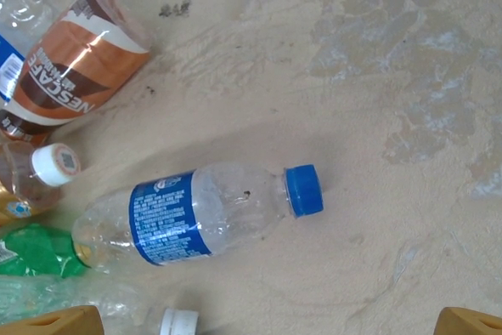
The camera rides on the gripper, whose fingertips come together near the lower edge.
For a straight-on approach to the brown bottle at column 72, row 63, what lateral and vertical repositioning does the gripper need first, in centimeters?

13.9 left, then 5.4 up

Check whether the end effector's approach axis comes within 3 cm of the blue-capped bottle at column 196, row 218. Yes or no?

No

Along the approach direction, how far is the blue-capped bottle at column 196, row 218 past the fingertips, in centimeters? Leave out the unit.

9.6

